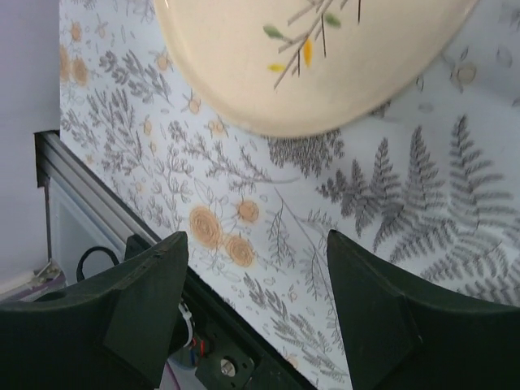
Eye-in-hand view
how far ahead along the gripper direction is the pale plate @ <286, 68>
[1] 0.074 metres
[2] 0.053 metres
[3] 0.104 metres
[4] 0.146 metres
3
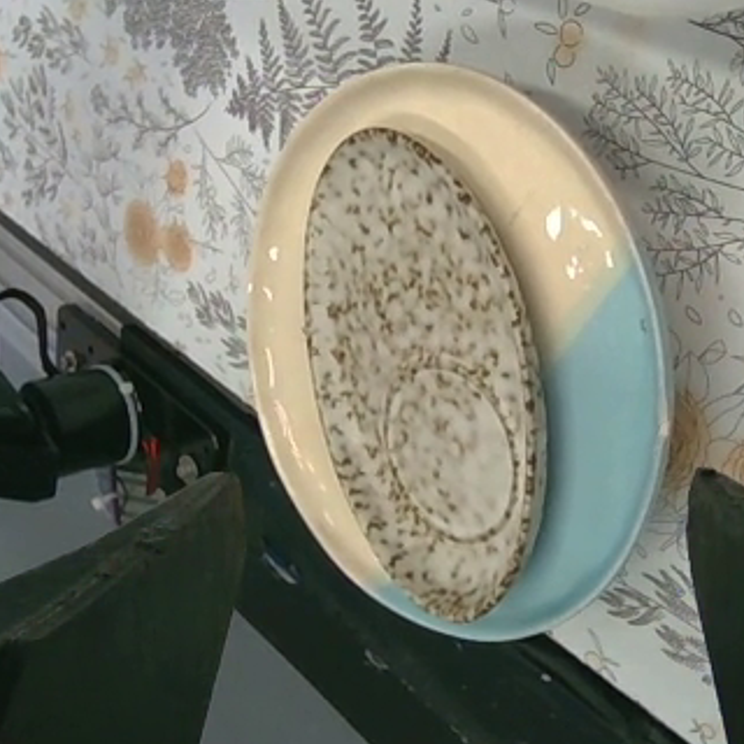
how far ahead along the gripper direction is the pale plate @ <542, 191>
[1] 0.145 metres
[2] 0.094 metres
1
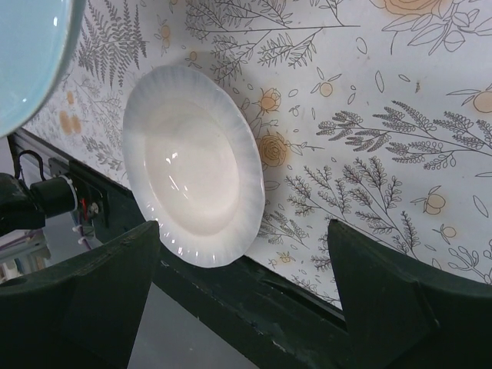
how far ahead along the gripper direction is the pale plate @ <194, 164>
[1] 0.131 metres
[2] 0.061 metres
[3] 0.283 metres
1
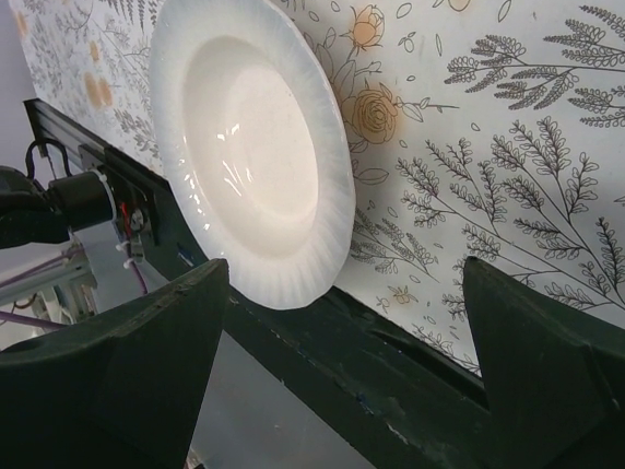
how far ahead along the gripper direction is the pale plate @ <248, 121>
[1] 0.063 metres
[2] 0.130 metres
2
